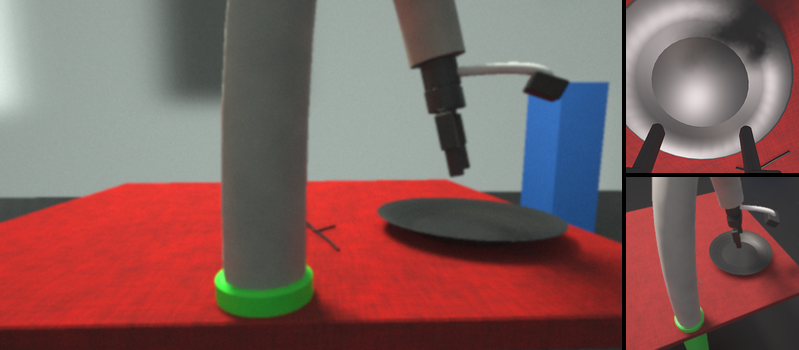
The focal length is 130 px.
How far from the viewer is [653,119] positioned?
216 mm

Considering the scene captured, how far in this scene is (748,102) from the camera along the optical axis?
204mm

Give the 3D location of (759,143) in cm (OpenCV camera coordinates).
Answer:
(8.7, 10.6, 24.4)

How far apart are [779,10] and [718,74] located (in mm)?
110

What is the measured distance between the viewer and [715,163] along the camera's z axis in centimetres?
26.8

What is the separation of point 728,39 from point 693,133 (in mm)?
163

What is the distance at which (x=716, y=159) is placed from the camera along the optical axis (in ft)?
0.865

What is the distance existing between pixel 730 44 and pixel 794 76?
0.350 ft

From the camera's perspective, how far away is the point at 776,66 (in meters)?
0.169

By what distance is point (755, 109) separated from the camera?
204mm

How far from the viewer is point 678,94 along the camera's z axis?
206 mm

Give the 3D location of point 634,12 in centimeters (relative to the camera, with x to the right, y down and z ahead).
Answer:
(-8.4, -8.0, 14.7)

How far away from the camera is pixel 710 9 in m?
0.149

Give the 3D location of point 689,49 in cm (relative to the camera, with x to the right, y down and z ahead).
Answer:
(-3.1, -5.0, 17.8)

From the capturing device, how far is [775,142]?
0.242 metres

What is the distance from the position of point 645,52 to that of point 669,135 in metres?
0.136
